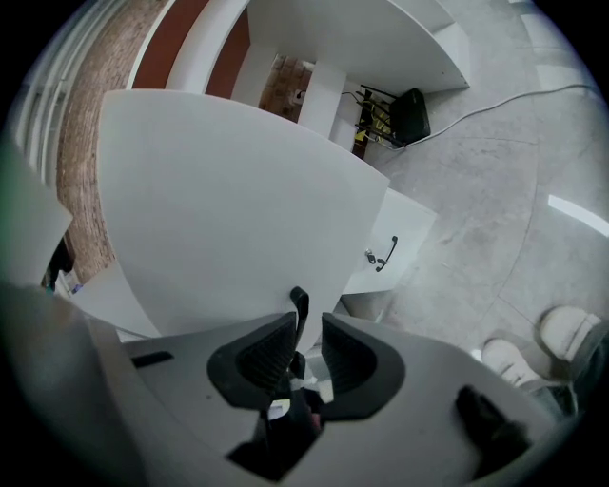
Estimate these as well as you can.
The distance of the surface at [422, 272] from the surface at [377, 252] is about 220 mm.
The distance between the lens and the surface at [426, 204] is 409 mm.
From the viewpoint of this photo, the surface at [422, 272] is 408 mm away.
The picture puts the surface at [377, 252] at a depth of 362 mm.
